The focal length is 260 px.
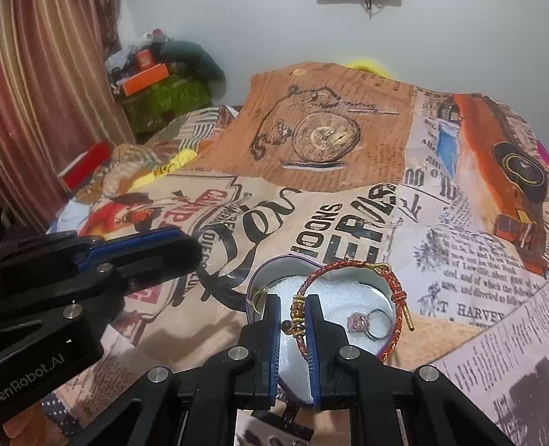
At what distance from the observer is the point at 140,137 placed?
5.066 ft

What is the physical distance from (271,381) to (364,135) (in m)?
0.445

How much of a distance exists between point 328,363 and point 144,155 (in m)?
0.977

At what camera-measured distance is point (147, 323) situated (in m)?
0.199

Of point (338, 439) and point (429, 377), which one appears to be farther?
point (338, 439)

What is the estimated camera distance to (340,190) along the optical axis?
38.1 centimetres

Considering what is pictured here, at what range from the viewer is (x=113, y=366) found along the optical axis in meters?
0.164

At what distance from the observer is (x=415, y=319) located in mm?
154

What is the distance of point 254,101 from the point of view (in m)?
0.572

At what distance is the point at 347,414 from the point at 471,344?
4.01 inches

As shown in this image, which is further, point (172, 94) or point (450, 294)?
point (172, 94)

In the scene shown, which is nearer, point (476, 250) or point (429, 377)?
point (429, 377)

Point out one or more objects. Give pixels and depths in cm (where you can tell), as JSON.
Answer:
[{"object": "pink stone", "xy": [364, 323], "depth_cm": 14.2}, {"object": "newspaper-print spread", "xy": [483, 256], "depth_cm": 17.1}, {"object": "thin gold ring", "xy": [259, 298]}, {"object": "red braided bracelet", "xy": [337, 268]}, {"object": "heart-shaped box", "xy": [268, 265], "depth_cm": 17.5}, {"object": "striped curtain", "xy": [36, 81]}]

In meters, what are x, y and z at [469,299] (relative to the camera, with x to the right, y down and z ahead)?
(0.151, 0.057, 0.151)

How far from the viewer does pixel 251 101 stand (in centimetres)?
58.0

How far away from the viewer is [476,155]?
382 millimetres

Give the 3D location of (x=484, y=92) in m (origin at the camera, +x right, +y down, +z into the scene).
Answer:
(0.991, -0.656, 0.809)

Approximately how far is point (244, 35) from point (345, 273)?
1555mm
